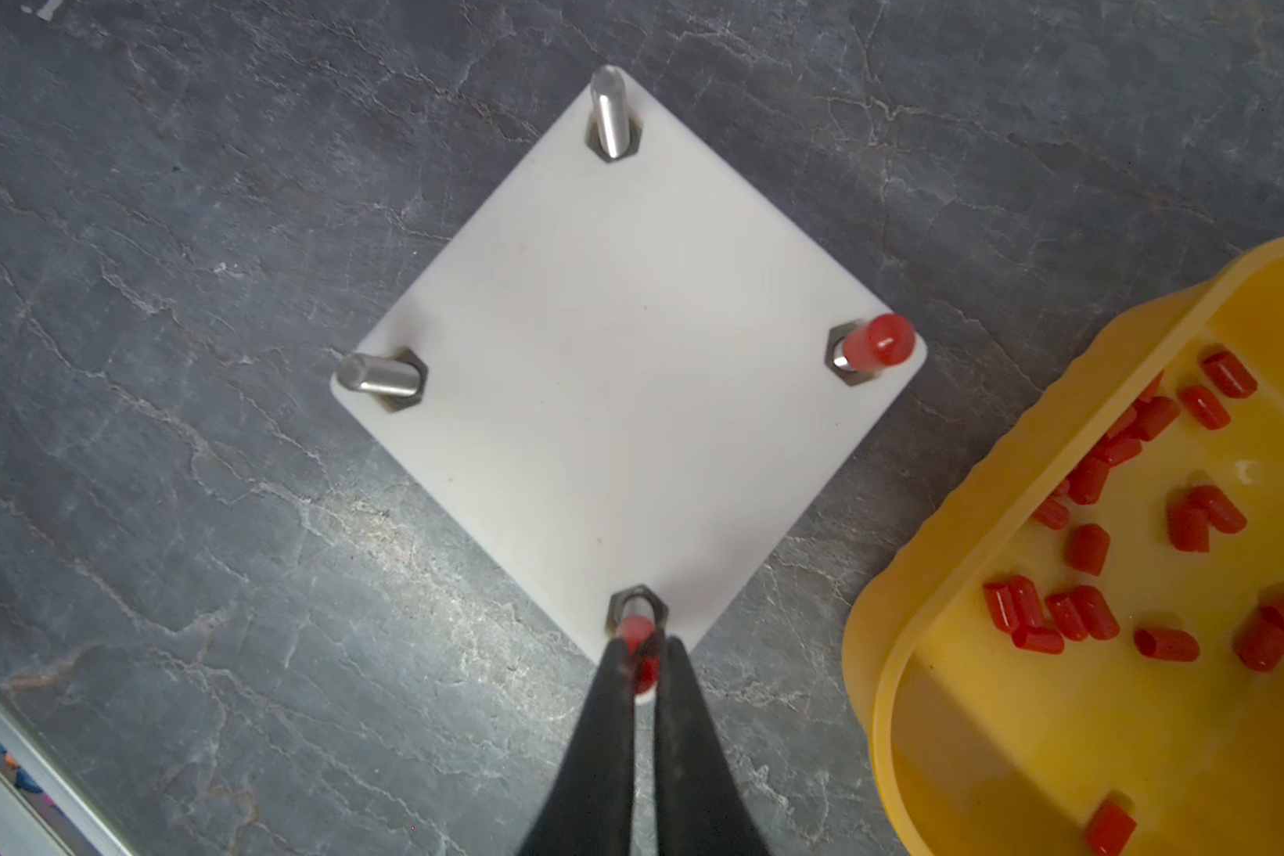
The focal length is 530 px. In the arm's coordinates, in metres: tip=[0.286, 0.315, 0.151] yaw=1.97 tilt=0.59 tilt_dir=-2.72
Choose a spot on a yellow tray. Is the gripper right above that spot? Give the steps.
Yellow tray: at (884, 649)
Going straight down, the gripper lands at: (643, 625)
Error right in the image: about 0.077 m
Error up in the image: about -0.021 m
Image right, in the arm's axes = (cos(yaw), sin(yaw)) = (cos(1.97), sin(1.97)) = (-0.389, 0.921)
Image up, in the arm's axes = (-sin(yaw), cos(yaw)) = (-0.921, -0.389)
Move = error right * image right + error up * image up = 0.077 * (-0.389, 0.921) + (-0.021) * (-0.921, -0.389) = (-0.011, 0.079) m
Goal = tip + move = (0.286, 0.315) + (-0.011, 0.079) = (0.275, 0.394) m
Distance to move = sqrt((-0.011)^2 + 0.079^2) = 0.080 m
Lined up (within 0.02 m)? 0.080 >= 0.02, so no
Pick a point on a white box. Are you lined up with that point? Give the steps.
White box: at (615, 373)
Going straight down, the gripper lands at: (643, 625)
Error right in the image: about -0.008 m
Error up in the image: about 0.055 m
Image right, in the arm's axes = (cos(yaw), sin(yaw)) = (cos(1.97), sin(1.97)) = (-0.389, 0.921)
Image up, in the arm's axes = (-sin(yaw), cos(yaw)) = (-0.921, -0.389)
Move = error right * image right + error up * image up = -0.008 * (-0.389, 0.921) + 0.055 * (-0.921, -0.389) = (-0.048, -0.029) m
Goal = tip + move = (0.286, 0.315) + (-0.048, -0.029) = (0.238, 0.286) m
Distance to move = sqrt((-0.048)^2 + (-0.029)^2) = 0.056 m
Lined up (within 0.02 m)? 0.056 >= 0.02, so no
